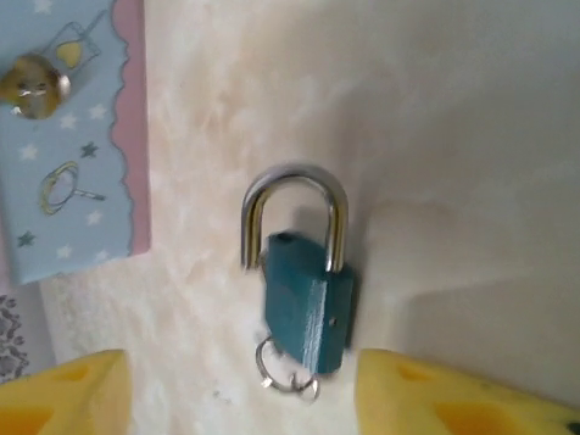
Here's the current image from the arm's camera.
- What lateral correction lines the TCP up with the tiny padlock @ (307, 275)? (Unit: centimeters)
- 1.3 centimeters to the right
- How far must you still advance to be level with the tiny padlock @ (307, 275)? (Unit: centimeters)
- 1.5 centimeters
